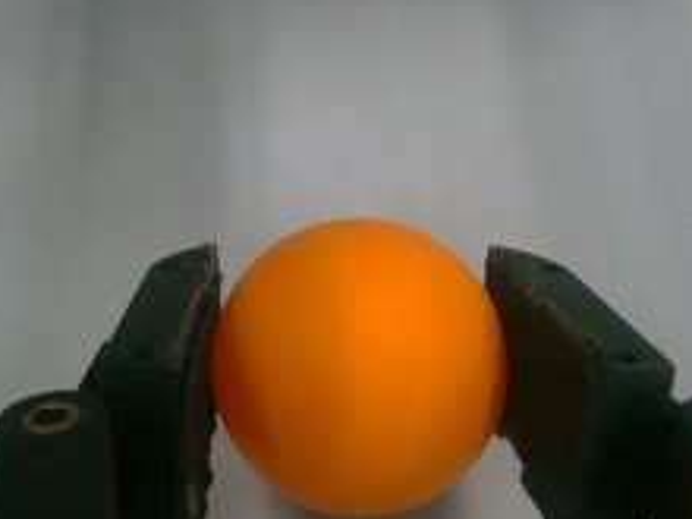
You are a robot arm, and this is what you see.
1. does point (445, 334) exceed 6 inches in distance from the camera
No.
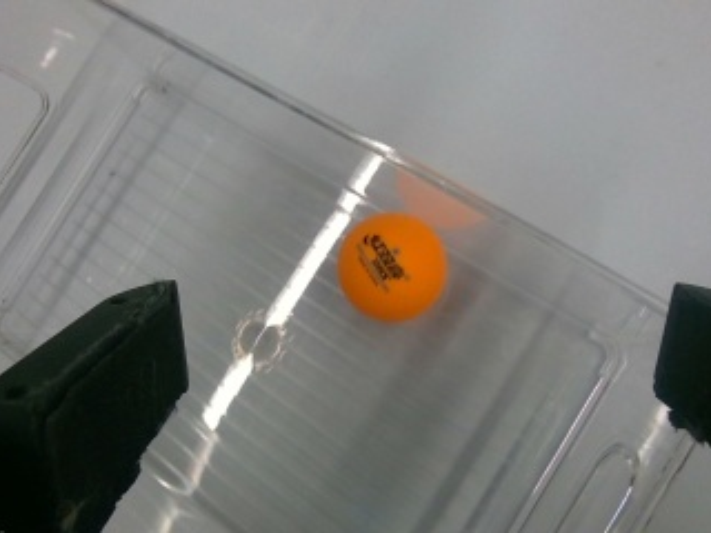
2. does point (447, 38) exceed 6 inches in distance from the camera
Yes.
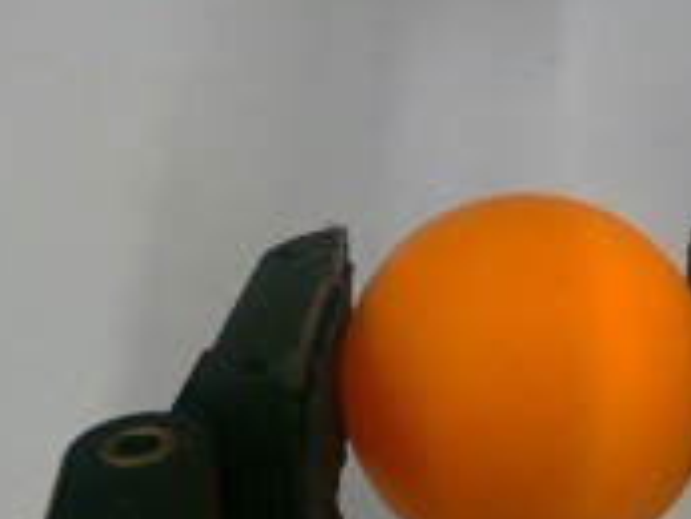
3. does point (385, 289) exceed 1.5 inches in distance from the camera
Yes.
